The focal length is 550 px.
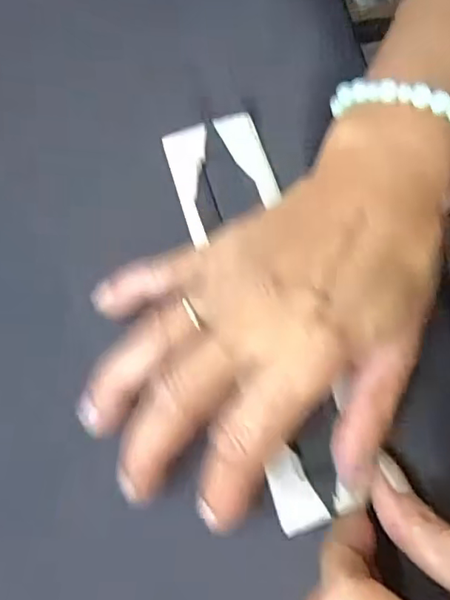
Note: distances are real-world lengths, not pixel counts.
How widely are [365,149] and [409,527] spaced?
12.5cm

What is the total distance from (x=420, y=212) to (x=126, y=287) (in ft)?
0.37

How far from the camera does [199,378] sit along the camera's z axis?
18.9 centimetres

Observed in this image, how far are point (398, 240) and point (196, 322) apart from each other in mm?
74

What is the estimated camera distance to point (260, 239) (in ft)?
0.66

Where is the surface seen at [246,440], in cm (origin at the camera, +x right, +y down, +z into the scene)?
(0.7, 3.9, 18.0)

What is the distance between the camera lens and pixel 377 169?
187 millimetres

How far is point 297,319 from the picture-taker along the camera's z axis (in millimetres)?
175

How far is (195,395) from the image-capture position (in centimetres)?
18.7

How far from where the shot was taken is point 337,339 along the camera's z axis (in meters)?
0.17

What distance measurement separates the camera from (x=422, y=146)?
19.1 cm

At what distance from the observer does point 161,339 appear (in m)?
0.20

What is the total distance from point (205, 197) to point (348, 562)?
0.14m

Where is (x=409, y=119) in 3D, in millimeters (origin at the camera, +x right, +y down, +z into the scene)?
(70, -68, 193)

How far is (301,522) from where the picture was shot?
0.705ft

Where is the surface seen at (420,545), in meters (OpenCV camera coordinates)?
(0.062, 0.072, 0.192)
